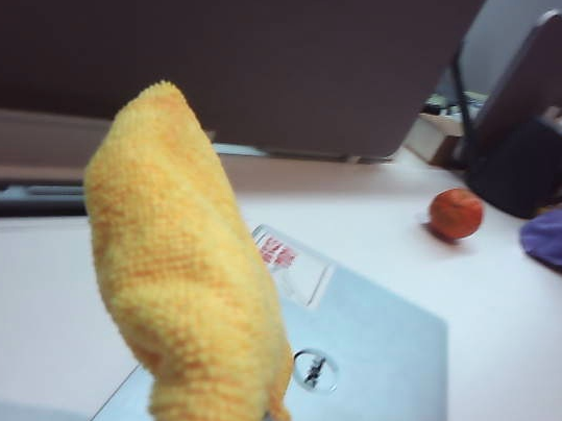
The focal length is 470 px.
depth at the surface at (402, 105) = 79 centimetres
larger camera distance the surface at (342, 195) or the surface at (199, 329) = the surface at (342, 195)
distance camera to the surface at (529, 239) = 84 centimetres
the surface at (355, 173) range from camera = 82 centimetres
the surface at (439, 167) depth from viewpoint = 104 centimetres
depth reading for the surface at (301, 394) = 35 centimetres
